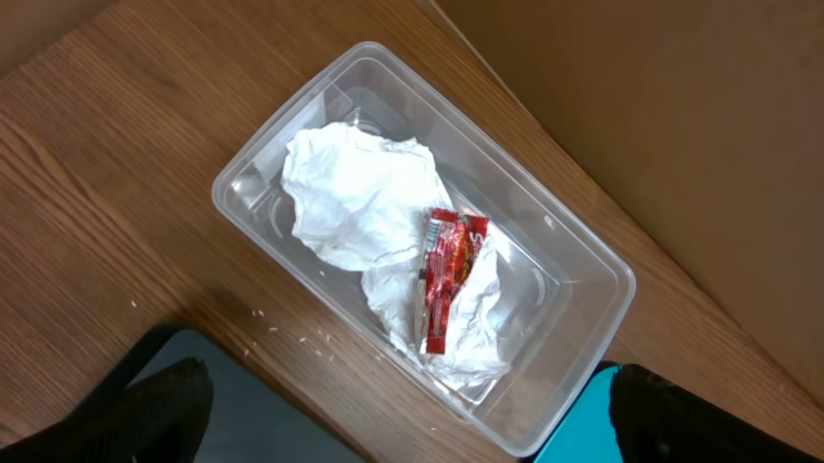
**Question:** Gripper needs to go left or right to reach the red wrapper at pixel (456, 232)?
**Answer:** Right, that's it.

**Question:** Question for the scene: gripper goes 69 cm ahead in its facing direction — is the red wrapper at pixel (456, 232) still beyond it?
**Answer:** No

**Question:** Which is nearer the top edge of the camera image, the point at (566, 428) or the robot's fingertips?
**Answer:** The robot's fingertips are nearer the top of the camera image than the point at (566, 428).

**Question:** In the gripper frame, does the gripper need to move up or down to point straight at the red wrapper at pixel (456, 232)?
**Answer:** It's down in the gripper's frame.

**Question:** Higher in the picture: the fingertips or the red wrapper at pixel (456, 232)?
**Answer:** In the picture, the red wrapper at pixel (456, 232) appears higher than the fingertips.

